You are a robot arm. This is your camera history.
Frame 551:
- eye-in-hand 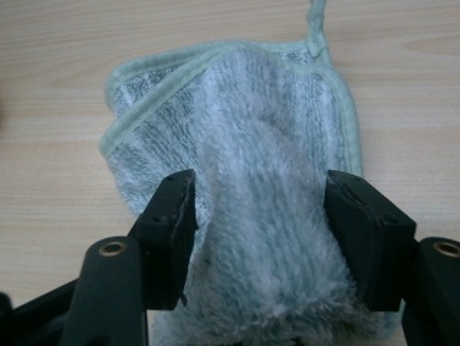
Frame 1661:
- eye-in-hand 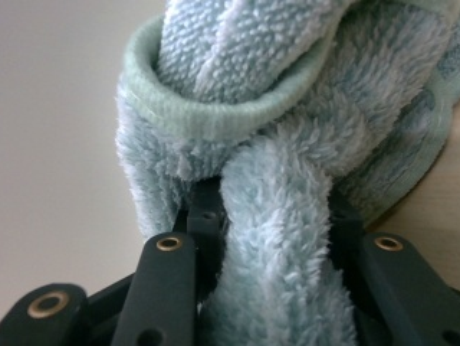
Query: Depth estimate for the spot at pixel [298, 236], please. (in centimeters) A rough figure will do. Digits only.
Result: 6
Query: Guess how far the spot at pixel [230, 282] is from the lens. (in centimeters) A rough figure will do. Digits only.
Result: 7
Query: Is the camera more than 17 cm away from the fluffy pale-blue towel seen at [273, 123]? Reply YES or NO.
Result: NO
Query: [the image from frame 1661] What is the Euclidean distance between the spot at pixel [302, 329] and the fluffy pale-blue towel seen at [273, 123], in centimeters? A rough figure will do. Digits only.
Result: 4
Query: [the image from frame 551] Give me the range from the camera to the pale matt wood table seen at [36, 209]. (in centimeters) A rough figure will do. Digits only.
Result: 17
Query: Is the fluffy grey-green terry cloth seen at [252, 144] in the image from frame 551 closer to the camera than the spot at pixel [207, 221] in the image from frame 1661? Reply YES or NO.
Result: NO
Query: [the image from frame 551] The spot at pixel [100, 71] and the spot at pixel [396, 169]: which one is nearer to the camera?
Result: spot at pixel [396, 169]
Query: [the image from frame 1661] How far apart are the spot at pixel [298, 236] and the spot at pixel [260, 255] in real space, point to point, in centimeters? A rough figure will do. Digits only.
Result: 1
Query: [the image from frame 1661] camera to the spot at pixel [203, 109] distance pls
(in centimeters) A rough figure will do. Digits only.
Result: 7
